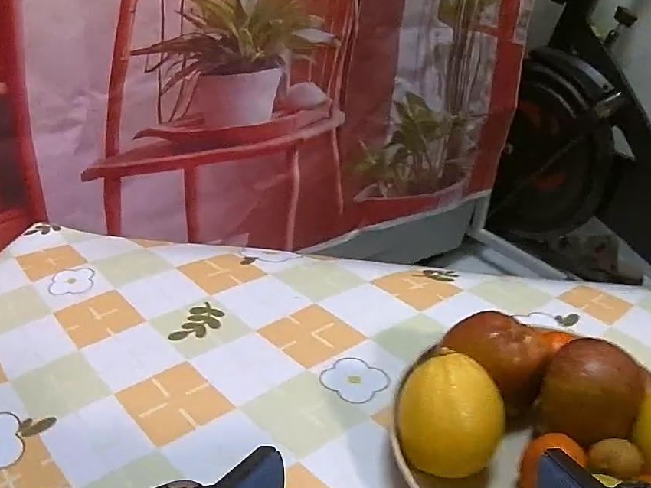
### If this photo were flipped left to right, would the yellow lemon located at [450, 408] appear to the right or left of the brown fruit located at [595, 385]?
right

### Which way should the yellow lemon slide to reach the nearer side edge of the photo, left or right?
right

